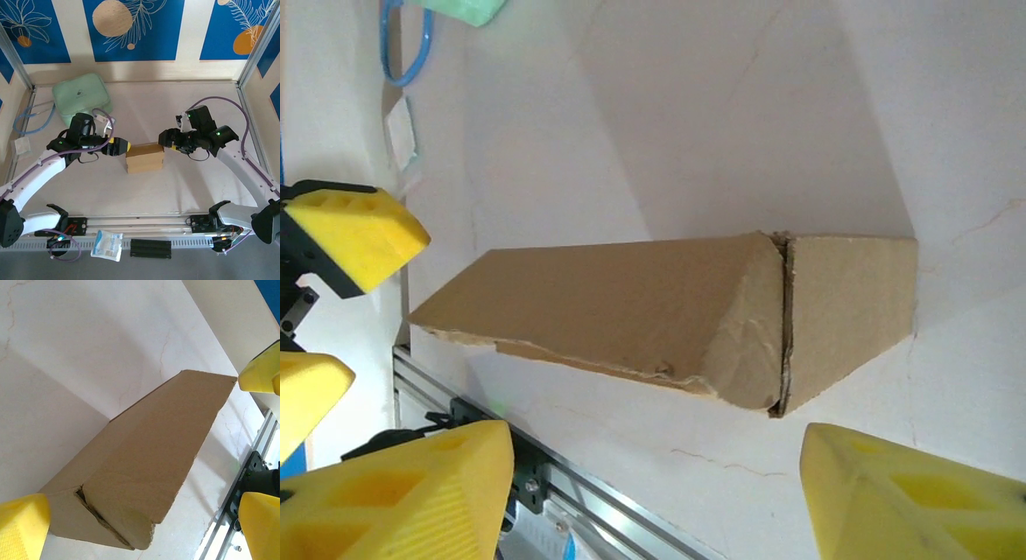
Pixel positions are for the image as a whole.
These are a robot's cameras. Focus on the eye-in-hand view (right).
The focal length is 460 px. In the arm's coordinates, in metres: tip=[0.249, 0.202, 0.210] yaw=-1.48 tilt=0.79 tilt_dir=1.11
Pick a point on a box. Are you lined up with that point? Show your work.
Box: pixel (631, 308)
Going straight down, the gripper lands at: (898, 319)
Gap right in the image ≈ -0.026 m
Gap up in the image ≈ 0.022 m
Image right, in the arm's axes = (cos(yaw), sin(yaw)) = (cos(-1.48), sin(-1.48)) = (0.091, -0.996)
Image up, in the arm's axes = (-sin(yaw), cos(yaw)) = (0.996, 0.091)
Move = gap right × image right + gap up × image up = -0.026 × (0.091, -0.996) + 0.022 × (0.996, 0.091) = (0.020, 0.028) m
Goal = tip + move = (0.249, 0.202) + (0.020, 0.028) = (0.269, 0.230) m
Length of the move = √(0.020² + 0.028²) = 0.034 m
Lined up (within 0.02 m)? 0.034 ≥ 0.02, so no
